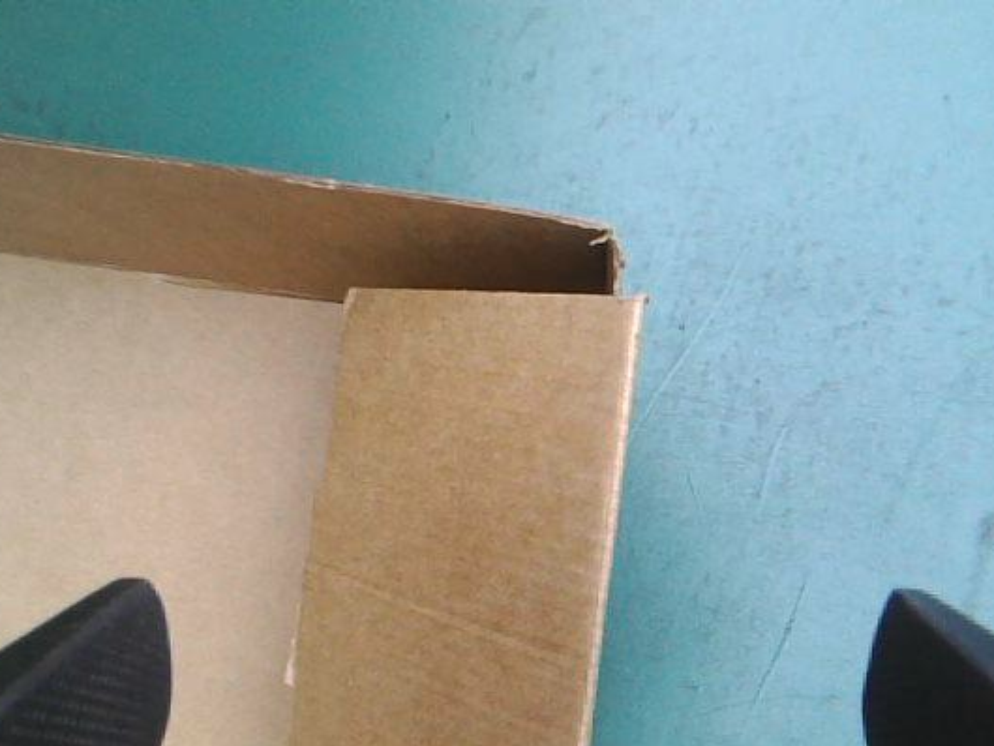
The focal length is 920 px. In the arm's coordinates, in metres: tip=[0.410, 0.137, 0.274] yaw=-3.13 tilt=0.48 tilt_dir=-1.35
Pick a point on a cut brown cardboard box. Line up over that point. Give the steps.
Cut brown cardboard box: pixel (171, 357)
Spot straight below the gripper: (555, 589)
Offset right in the image ≈ -0.145 m
Offset up in the image ≈ 0.070 m
Image right, in the arm's axes = (cos(yaw), sin(yaw)) = (cos(-3.13), sin(-3.13)) = (-1.000, -0.012)
Image up, in the arm's axes = (-sin(yaw), cos(yaw)) = (0.012, -1.000)
Move = offset right · image right + offset up · image up = -0.145 · (-1.000, -0.012) + 0.070 · (0.012, -1.000) = (0.146, -0.068) m
Target = tip + move = (0.410, 0.137) + (0.146, -0.068) = (0.556, 0.069) m
Length of the move = √(0.146² + (-0.068)²) = 0.161 m
Lined up to begin with (within 0.02 m)? 0.161 ≥ 0.02, so no
